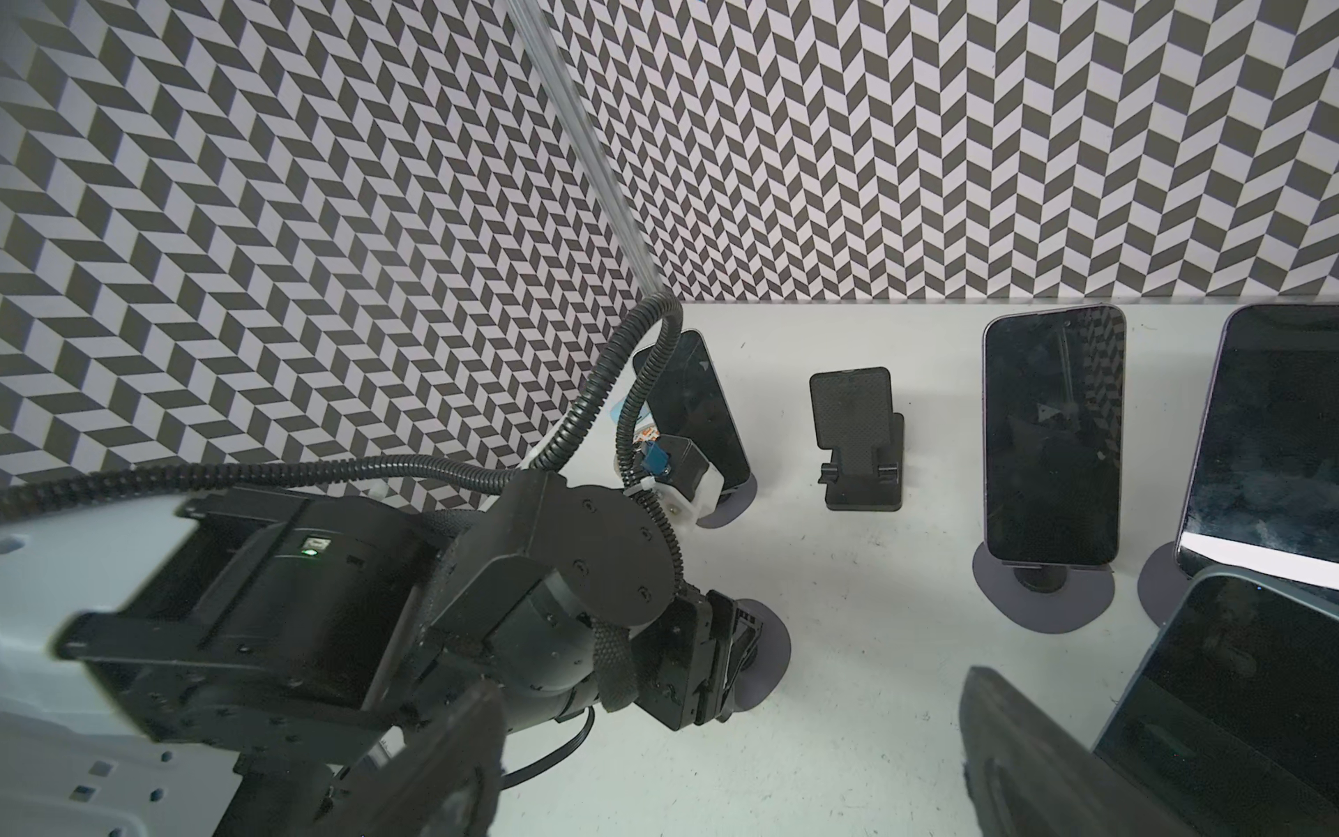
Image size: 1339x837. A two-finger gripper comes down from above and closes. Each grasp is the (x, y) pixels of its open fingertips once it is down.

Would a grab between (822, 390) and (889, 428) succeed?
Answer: No

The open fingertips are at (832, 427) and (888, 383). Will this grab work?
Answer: No

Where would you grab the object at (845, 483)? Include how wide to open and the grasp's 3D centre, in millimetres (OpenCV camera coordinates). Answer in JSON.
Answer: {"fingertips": [[808, 421], [900, 393]], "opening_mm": 80, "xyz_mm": [120, -26, 406]}

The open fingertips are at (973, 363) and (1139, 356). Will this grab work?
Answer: Yes

